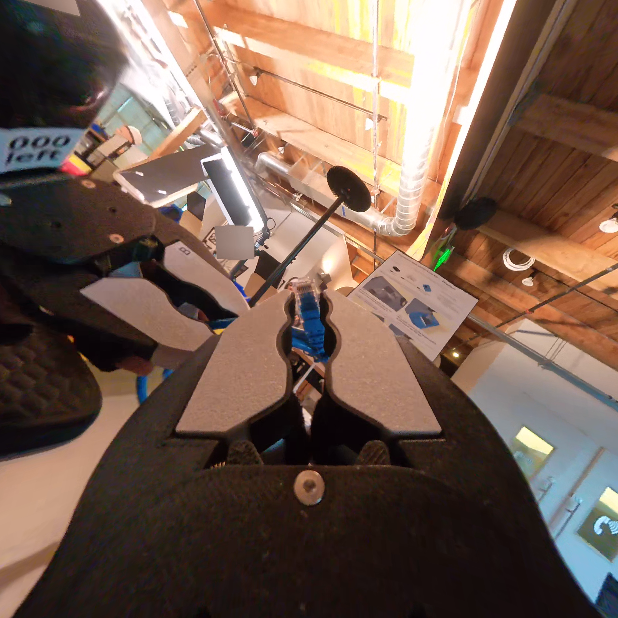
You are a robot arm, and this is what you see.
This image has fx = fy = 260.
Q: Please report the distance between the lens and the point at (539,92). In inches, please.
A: ~78.3 in
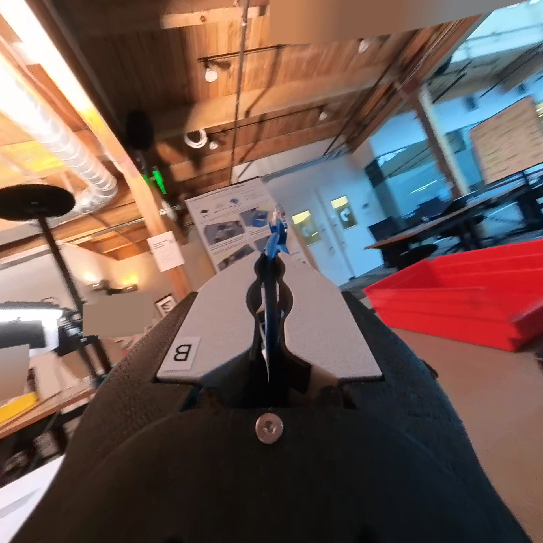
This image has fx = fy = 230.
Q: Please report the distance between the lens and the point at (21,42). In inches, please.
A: ~62.0 in
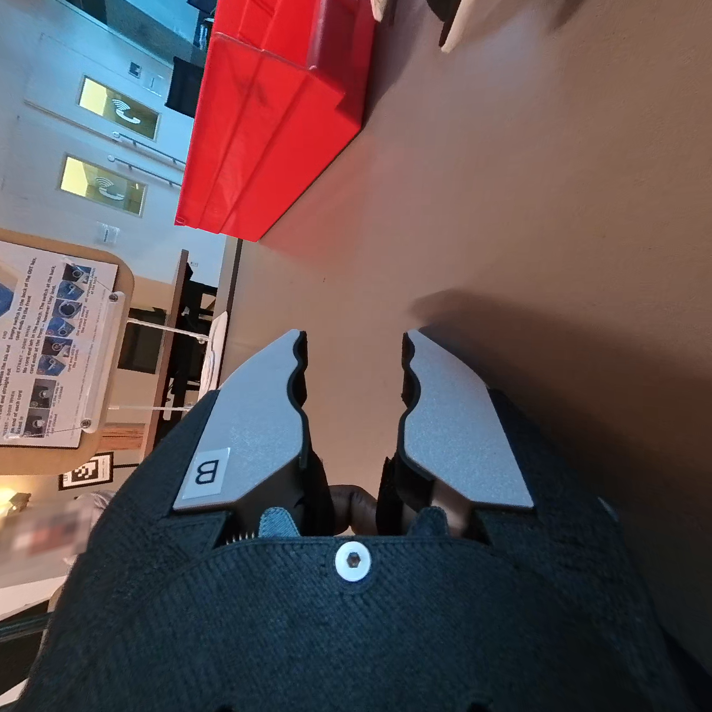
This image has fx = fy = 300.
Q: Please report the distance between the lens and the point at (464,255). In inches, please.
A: ~5.1 in
